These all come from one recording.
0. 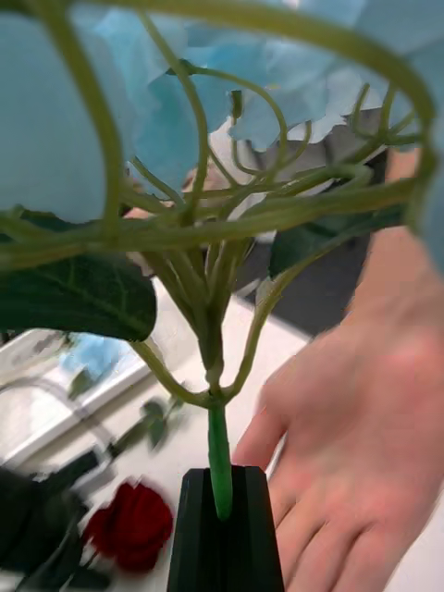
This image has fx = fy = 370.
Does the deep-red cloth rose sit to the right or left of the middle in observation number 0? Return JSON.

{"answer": "left"}

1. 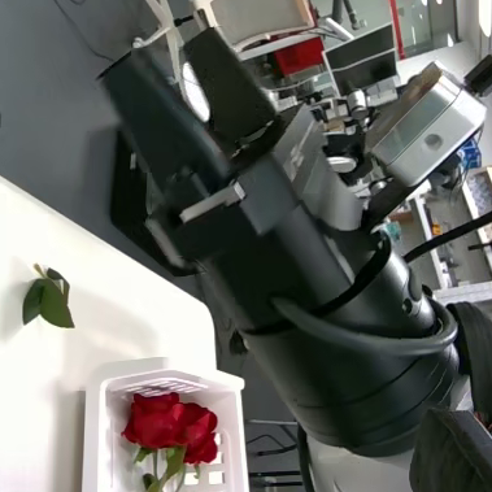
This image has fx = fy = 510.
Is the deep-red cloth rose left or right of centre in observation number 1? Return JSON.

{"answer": "left"}

